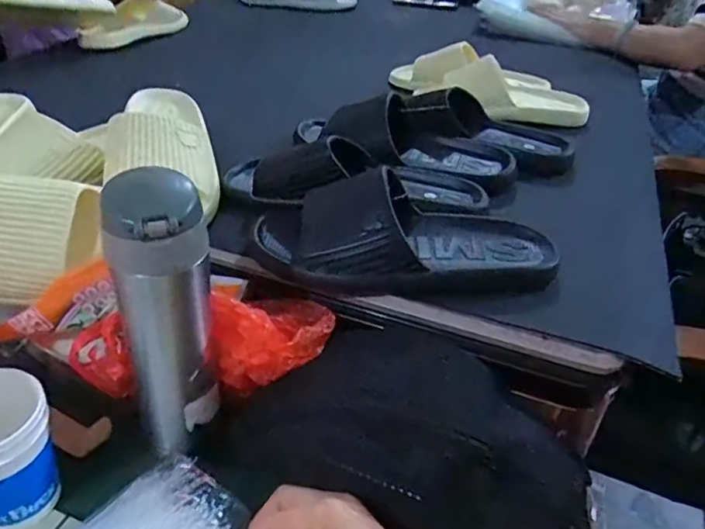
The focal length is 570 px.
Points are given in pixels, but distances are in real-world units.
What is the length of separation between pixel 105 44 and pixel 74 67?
82mm

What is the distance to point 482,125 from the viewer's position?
0.75 m

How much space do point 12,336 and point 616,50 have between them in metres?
1.18

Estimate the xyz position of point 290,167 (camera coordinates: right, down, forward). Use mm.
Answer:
(-61, -95, 557)

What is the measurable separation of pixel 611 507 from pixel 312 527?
3.824 ft

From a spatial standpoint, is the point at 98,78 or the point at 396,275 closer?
the point at 396,275

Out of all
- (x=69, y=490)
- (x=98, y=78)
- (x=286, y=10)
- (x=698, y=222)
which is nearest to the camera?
(x=69, y=490)

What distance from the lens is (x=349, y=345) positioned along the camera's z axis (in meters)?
0.46

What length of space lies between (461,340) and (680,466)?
56.9 cm

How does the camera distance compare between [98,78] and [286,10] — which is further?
[286,10]

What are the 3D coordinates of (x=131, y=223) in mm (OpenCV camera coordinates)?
(-133, -25, 340)

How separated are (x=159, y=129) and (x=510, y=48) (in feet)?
3.03

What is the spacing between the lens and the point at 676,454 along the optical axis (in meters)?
0.81

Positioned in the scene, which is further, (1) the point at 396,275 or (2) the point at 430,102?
(2) the point at 430,102

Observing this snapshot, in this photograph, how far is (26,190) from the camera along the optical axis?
47.8 centimetres

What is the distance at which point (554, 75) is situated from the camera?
4.216ft

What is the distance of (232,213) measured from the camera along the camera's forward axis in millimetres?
581

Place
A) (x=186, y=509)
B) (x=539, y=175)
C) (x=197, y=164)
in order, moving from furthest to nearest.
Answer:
(x=539, y=175) → (x=197, y=164) → (x=186, y=509)

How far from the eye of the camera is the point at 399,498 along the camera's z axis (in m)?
0.40

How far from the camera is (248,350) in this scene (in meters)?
0.42

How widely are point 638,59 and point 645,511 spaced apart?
97.3 cm

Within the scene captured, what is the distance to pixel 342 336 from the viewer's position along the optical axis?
1.532 ft

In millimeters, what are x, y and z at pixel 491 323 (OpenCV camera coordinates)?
(114, 48, 466)
